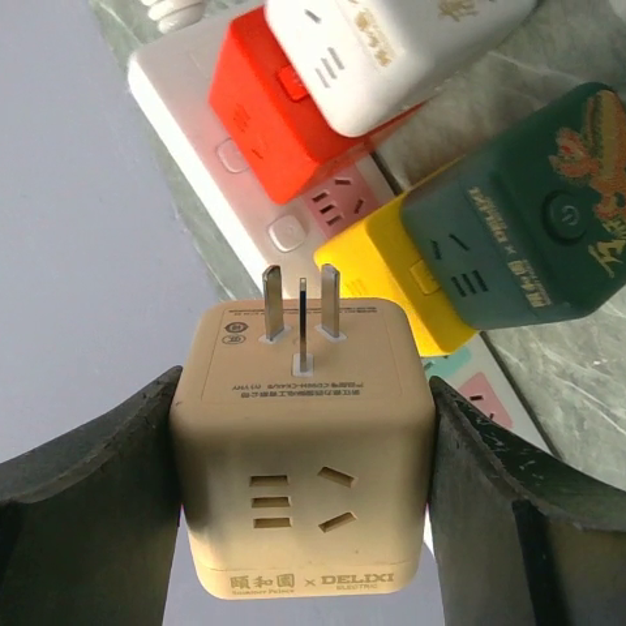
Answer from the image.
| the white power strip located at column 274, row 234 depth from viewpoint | 25 cm |
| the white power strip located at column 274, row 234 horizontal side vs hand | left |
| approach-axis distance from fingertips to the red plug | 10 cm |
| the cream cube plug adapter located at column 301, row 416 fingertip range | 4 cm |
